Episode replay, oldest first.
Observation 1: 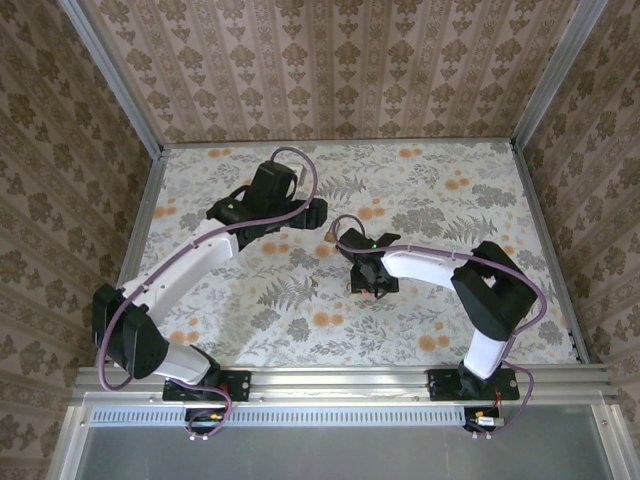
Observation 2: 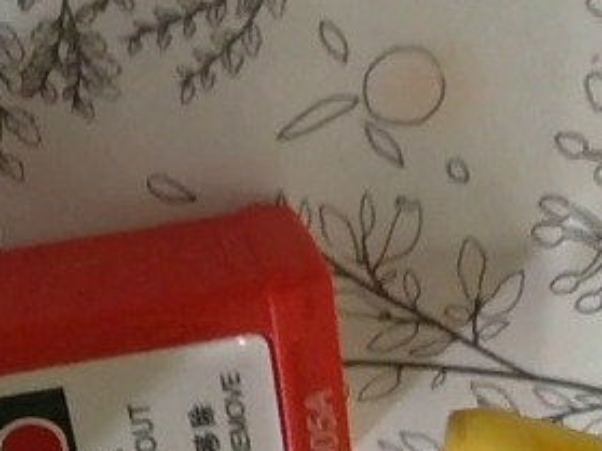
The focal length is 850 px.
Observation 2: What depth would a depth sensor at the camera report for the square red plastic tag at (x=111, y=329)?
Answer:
3.0 inches
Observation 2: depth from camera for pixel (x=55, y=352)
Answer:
3.0 inches
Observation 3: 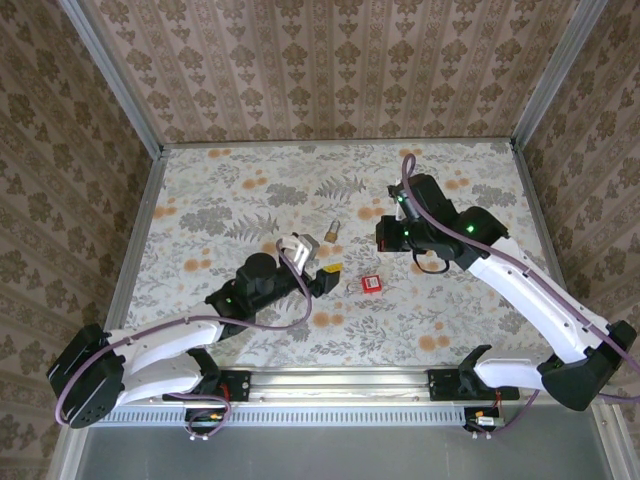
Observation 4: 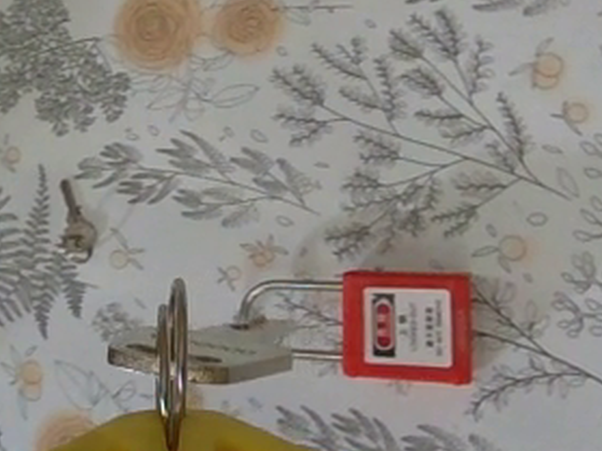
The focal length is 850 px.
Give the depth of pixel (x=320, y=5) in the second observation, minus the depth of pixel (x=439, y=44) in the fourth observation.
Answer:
-9.8 inches
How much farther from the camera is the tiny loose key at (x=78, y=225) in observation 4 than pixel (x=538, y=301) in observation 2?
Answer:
10.4 inches
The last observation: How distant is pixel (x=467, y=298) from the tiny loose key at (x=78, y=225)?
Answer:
6.6 inches
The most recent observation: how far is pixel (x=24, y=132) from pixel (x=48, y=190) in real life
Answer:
1.2 inches
